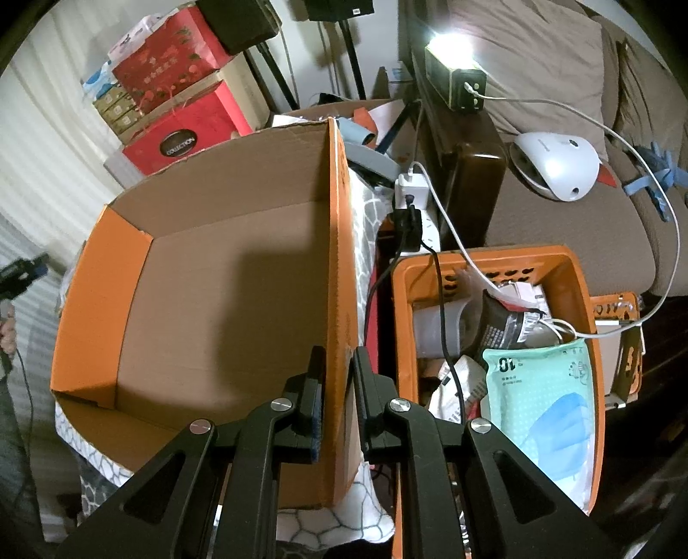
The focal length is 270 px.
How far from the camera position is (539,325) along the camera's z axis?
224 millimetres

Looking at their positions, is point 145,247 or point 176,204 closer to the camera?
point 176,204

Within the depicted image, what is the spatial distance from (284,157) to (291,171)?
0.71 inches

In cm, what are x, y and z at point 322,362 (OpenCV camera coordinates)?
(-0.6, 3.0, 10.0)

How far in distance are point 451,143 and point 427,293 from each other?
8.17 inches

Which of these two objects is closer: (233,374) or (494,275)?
(233,374)

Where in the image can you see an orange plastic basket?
(576,280)

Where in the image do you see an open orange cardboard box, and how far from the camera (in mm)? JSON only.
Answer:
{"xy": [206, 280], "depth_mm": 251}

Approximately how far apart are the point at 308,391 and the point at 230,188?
23.3 cm

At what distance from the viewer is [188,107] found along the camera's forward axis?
1.417 feet

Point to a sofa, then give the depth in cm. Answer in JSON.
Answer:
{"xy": [559, 224], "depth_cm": 37.1}

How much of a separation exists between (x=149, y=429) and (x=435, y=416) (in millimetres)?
282

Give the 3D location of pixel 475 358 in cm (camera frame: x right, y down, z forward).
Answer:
(13.8, 7.3, 23.3)

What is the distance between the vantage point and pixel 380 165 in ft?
1.618

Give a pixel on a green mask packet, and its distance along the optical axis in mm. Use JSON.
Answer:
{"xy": [537, 387], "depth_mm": 179}

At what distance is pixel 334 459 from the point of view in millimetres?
83

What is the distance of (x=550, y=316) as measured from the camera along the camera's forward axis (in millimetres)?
265

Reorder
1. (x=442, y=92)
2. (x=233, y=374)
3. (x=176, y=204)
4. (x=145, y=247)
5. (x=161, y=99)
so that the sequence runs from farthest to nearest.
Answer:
(x=161, y=99)
(x=442, y=92)
(x=145, y=247)
(x=176, y=204)
(x=233, y=374)

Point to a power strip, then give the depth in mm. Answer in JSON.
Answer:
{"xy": [430, 234], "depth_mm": 409}

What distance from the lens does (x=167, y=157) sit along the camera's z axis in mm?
538

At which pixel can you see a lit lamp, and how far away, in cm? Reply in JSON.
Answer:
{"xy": [455, 72], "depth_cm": 25.6}

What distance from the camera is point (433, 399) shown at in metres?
0.227

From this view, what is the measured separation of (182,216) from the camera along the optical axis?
0.901 feet
